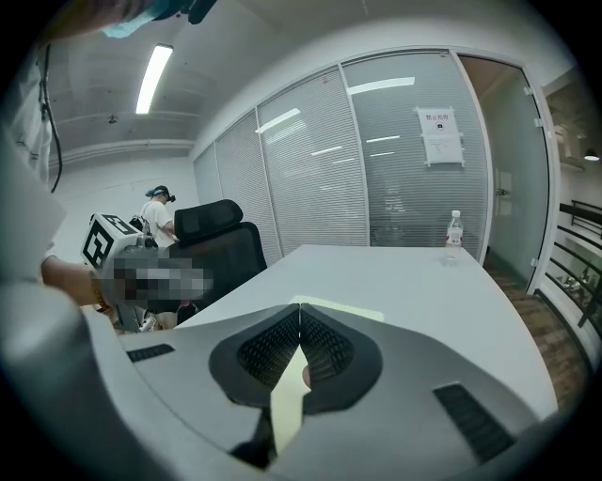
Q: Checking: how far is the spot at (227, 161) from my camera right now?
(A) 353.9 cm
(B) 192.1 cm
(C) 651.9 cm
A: (B) 192.1 cm
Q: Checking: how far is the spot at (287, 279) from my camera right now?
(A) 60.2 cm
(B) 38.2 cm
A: (A) 60.2 cm
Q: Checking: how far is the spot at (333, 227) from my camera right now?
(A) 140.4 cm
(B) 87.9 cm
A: (A) 140.4 cm
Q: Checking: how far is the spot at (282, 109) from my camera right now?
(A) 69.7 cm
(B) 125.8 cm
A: (B) 125.8 cm
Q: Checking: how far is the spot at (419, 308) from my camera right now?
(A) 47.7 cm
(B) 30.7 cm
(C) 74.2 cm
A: (B) 30.7 cm
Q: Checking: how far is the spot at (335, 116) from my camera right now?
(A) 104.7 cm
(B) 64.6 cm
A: (A) 104.7 cm
